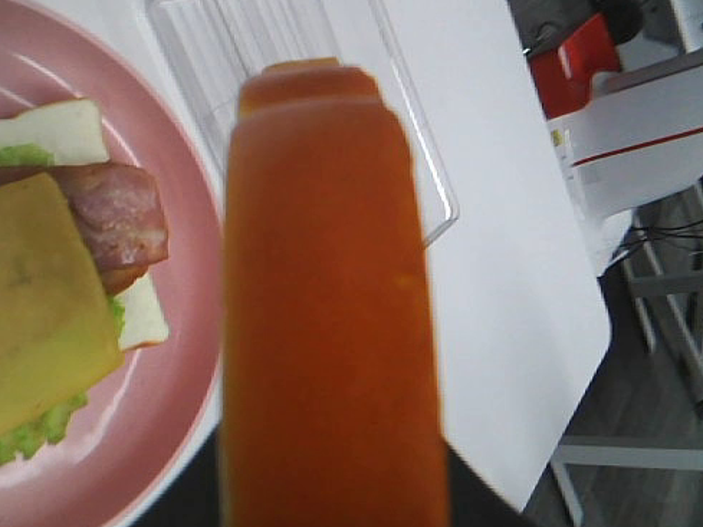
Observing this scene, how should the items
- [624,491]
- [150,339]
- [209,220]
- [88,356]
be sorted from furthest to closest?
[624,491] → [209,220] → [150,339] → [88,356]

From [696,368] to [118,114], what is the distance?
3.411 metres

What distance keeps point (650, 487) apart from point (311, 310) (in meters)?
3.056

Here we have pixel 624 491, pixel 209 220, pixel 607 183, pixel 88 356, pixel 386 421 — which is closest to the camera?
pixel 386 421

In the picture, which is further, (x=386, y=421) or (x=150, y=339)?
(x=150, y=339)

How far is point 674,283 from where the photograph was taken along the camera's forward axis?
2.337m

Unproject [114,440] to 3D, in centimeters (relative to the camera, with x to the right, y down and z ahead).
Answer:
(-9.8, 7.3, 29.1)

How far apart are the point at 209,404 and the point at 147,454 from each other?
0.033 m

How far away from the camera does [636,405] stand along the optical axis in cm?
276.9

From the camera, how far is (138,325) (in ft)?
0.970

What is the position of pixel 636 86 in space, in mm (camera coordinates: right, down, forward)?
(580, -362, 1487)

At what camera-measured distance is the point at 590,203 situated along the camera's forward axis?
1673 millimetres

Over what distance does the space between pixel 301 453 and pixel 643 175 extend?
165.9 centimetres

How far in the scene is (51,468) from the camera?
10.69 inches

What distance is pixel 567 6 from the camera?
2.681 metres

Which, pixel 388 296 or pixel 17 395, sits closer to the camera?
pixel 388 296

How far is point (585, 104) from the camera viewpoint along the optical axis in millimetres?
1571

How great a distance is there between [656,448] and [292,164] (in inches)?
74.46

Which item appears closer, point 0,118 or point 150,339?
point 0,118

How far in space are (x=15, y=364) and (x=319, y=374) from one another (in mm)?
214

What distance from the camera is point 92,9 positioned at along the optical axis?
1.071 ft

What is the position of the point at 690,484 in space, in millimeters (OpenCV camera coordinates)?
(1425, 932, 3105)

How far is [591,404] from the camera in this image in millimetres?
2489
